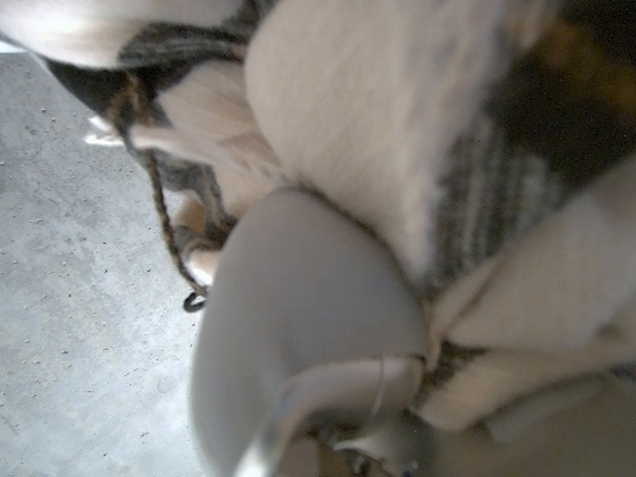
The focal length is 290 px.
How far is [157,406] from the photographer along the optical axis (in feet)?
2.850

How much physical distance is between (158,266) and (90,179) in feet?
0.727

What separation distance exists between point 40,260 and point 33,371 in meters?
0.235

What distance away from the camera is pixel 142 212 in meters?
0.774

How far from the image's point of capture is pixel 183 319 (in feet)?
2.817

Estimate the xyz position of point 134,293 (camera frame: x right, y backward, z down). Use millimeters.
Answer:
(-446, -797, 128)

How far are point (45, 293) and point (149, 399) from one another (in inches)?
13.61

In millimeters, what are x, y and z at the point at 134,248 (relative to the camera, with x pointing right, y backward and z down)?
(-433, -781, 25)

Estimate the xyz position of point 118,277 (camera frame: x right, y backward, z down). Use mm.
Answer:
(-467, -776, 89)

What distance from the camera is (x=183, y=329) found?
862mm

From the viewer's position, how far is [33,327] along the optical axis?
2.379 feet

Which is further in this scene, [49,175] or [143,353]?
[143,353]

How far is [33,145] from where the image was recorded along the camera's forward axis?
26.60 inches

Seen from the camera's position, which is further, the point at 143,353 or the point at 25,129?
the point at 143,353

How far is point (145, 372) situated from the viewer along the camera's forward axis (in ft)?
2.755

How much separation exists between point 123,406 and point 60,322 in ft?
0.837

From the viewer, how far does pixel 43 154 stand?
0.684 meters

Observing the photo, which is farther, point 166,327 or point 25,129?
point 166,327

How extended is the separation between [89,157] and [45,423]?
57.7cm

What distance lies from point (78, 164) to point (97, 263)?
0.200m

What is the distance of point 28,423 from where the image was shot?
2.463 ft
